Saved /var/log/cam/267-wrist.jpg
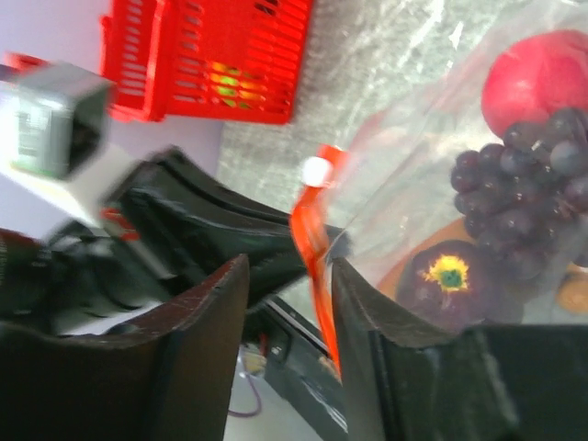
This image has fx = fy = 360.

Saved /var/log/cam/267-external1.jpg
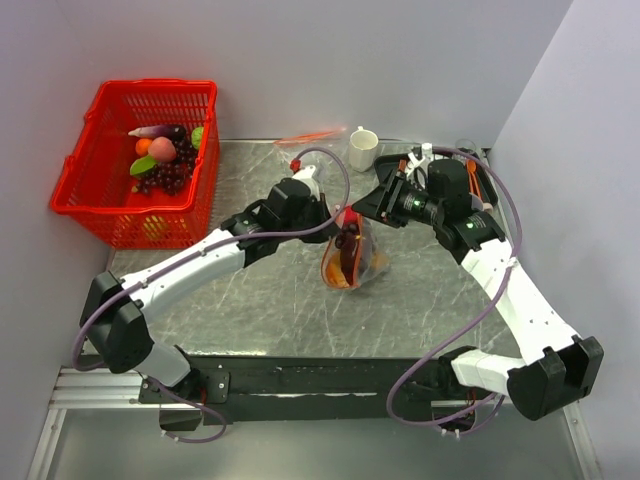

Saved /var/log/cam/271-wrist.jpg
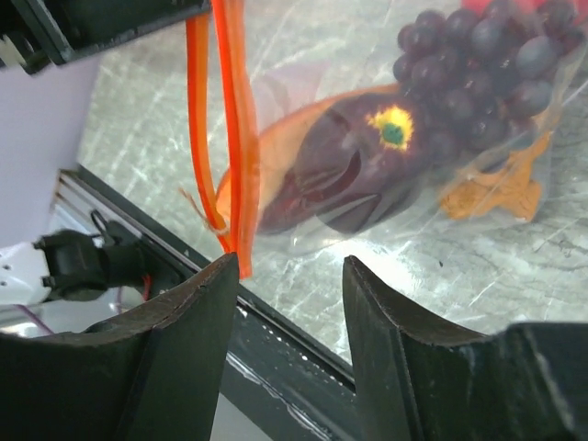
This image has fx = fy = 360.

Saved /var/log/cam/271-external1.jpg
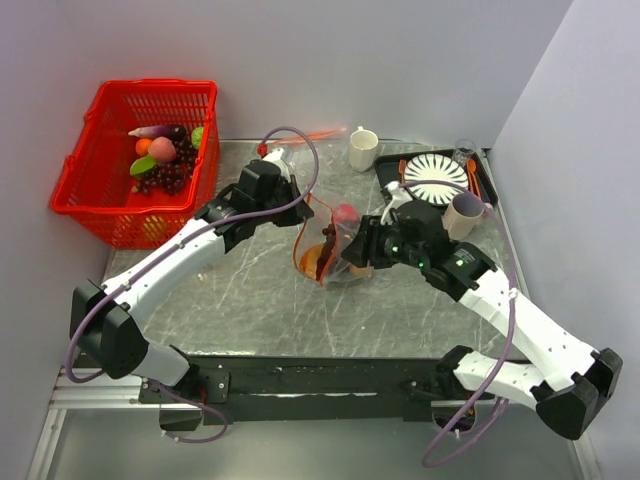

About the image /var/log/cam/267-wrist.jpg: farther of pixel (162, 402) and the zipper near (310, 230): zipper near (310, 230)
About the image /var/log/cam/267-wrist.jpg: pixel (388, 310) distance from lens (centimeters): 8.8
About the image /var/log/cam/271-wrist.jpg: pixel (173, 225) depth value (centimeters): 53.3
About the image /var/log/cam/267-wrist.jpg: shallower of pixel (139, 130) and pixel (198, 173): pixel (198, 173)
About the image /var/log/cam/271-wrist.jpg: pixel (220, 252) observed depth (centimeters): 48.2
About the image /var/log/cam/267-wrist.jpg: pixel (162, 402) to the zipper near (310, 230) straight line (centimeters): 14.8
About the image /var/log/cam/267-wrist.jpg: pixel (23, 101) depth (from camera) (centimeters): 14.8
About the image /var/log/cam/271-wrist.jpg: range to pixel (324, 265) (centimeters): 39.9
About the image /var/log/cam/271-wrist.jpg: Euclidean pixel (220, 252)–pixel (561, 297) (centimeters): 37.2
